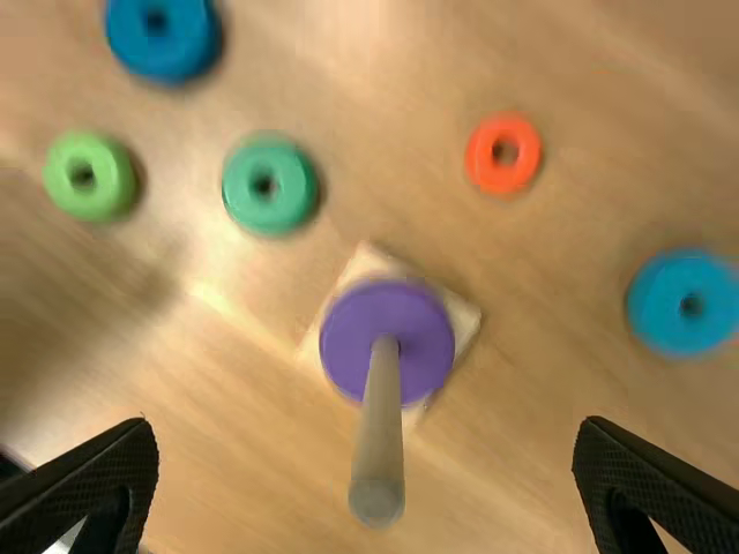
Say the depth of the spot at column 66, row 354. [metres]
0.302 metres.
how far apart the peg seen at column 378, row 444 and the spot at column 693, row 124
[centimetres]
27.6 centimetres.
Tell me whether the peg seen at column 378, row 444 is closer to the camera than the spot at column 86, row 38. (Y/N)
Y.
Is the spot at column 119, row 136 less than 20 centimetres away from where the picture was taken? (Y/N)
N.
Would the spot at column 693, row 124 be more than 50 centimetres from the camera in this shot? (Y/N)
N.
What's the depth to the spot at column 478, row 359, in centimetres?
28.8 centimetres.
